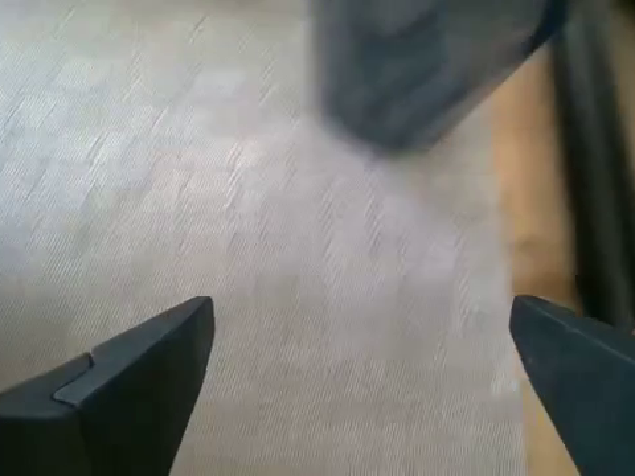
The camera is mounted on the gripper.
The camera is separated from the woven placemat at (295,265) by 16.9 centimeters.
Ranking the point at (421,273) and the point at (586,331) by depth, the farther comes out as the point at (421,273).
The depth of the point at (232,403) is 15.5 centimeters.
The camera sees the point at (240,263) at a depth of 16.8 centimeters.
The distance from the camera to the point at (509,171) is 18.2 centimeters.
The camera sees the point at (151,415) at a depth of 7.6 centimeters.
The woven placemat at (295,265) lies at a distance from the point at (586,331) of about 10.7 centimeters.
